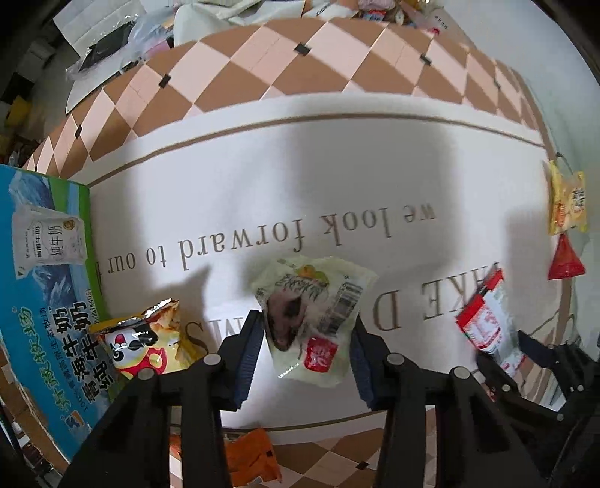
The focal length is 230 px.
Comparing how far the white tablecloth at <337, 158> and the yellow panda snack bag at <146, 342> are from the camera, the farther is the white tablecloth.
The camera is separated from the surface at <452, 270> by 15.0 cm.
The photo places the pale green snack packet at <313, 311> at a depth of 10.1 cm.
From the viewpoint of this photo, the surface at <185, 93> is 13.3 cm away.
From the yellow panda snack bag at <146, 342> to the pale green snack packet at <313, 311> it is 9.7 cm.
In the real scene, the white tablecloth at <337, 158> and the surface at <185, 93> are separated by 13.4 cm, point to point.
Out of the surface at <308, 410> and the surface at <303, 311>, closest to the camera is the surface at <303, 311>.
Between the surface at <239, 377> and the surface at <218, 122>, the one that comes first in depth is the surface at <239, 377>.
